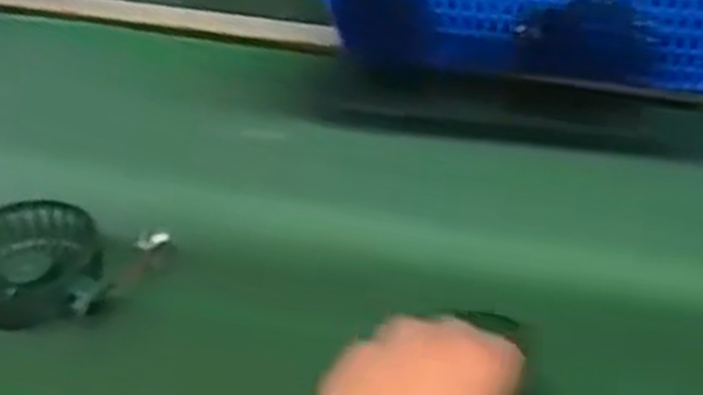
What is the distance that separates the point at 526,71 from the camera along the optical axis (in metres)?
0.786

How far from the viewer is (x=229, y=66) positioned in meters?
0.875

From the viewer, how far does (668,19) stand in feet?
2.377

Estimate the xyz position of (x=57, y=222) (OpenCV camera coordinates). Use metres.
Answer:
(-0.187, 0.015, 0.670)

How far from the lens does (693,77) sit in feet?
2.510

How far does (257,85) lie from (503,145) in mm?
225

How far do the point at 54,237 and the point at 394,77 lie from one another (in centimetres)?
32.2

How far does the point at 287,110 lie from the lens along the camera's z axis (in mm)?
886

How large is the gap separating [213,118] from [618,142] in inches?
13.96

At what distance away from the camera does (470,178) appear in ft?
3.085

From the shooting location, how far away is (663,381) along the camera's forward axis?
110.5 centimetres

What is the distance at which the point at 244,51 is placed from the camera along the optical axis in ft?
2.852

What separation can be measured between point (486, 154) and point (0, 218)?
428 millimetres

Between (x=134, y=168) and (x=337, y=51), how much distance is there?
205 millimetres

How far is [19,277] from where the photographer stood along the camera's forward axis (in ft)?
2.129

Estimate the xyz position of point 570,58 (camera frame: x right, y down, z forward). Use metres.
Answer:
(0.168, -0.106, 0.766)

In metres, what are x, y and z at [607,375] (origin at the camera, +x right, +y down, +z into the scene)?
(0.282, 0.196, 1.107)
